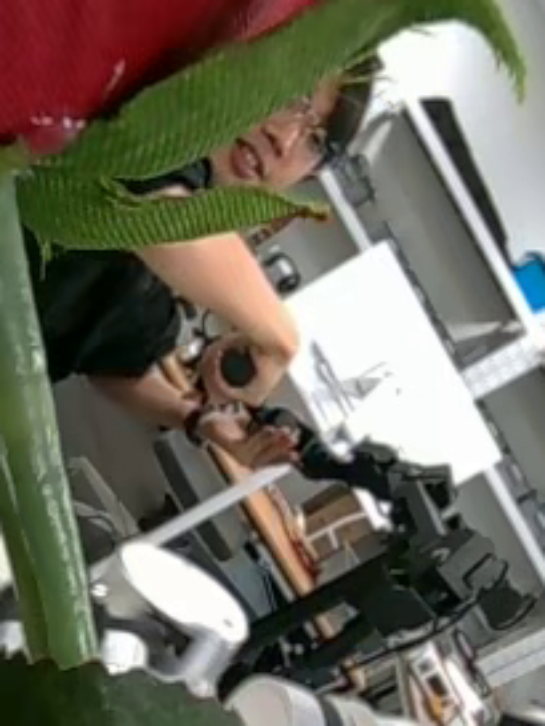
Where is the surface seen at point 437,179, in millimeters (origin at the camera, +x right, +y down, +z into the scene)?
(734, -812, 5129)

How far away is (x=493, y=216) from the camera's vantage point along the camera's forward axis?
16.710 feet

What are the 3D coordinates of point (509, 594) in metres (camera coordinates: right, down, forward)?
(0.247, 0.243, 1.104)

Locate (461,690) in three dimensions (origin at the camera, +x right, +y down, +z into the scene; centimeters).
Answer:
(75.9, 130.4, 412.7)

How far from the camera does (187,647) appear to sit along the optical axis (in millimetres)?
426

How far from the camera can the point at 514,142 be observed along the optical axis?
5.258 meters

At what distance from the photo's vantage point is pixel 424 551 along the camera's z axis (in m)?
1.061

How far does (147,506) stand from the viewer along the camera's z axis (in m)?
3.868

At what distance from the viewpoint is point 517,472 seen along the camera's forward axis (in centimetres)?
494.2

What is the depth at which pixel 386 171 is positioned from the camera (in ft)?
16.806

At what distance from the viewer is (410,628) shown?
1.031 meters

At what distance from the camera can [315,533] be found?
380.3cm
